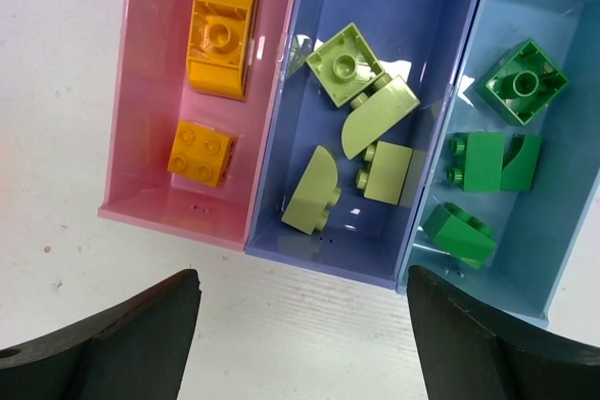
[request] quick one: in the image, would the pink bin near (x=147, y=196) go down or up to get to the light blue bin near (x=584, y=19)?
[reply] up
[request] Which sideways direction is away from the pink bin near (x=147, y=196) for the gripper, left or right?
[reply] right
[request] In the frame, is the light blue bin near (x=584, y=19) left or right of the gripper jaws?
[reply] right
